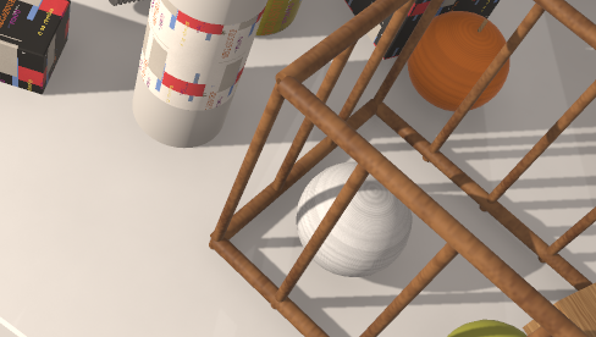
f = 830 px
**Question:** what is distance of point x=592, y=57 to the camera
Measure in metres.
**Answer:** Approximately 0.670 m.

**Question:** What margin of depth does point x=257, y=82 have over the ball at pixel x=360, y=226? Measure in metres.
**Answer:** Approximately 0.112 m.

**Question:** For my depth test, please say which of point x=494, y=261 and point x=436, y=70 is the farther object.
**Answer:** Point x=436, y=70.

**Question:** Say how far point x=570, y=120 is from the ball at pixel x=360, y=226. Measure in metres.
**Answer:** Approximately 0.134 m.

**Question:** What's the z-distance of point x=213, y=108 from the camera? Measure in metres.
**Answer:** Approximately 0.487 m.

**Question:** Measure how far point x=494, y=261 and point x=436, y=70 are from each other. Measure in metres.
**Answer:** Approximately 0.240 m.

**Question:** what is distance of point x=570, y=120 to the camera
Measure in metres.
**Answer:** Approximately 0.470 m.

